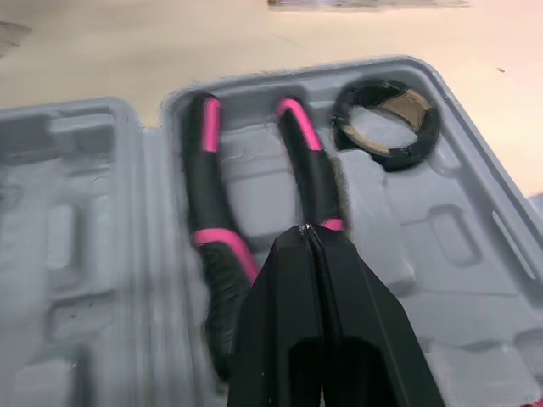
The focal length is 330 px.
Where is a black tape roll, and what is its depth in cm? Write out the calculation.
Pixel: (393, 97)
Opposite edges: (336, 100), (435, 145)
Span in pixels = sqrt((435 - 336)**2 + (145 - 100)**2) = 109 px
Physical span ~ 4.6 cm
Distance = focal length * physical span / span in pixels = 330 * 4.6 / 109 = 13.9 cm
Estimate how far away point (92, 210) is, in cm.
13.1
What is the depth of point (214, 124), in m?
0.128
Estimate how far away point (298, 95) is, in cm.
14.9
